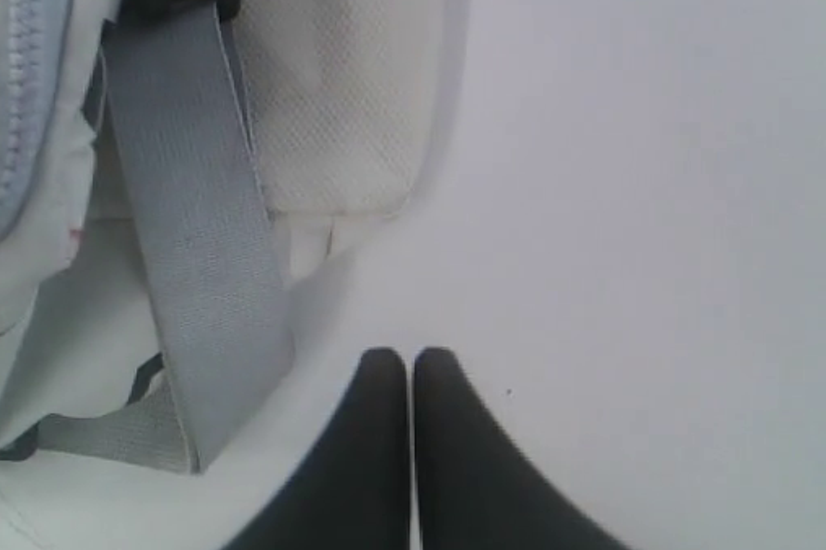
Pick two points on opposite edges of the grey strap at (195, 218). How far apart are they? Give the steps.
True size ≈ 14.4 cm
Opposite edges: (154, 464), (224, 47)
Size in pixels = √((224 - 154)² + (464 - 47)²) = 423 px
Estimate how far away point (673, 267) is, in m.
0.271
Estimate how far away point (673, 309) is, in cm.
27.3
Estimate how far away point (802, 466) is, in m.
0.280
